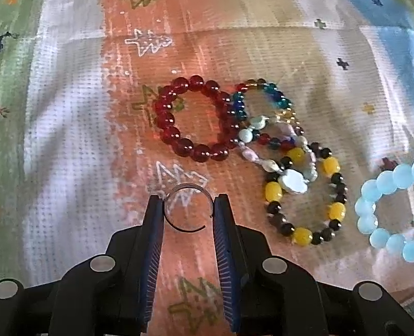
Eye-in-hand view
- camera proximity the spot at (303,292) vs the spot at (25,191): spot at (303,292)
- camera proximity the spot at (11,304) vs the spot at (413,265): spot at (11,304)
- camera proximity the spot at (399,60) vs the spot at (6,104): spot at (6,104)
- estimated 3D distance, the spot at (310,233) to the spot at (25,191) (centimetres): 19.9
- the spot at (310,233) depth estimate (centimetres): 21.3
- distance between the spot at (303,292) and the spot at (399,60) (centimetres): 36.0
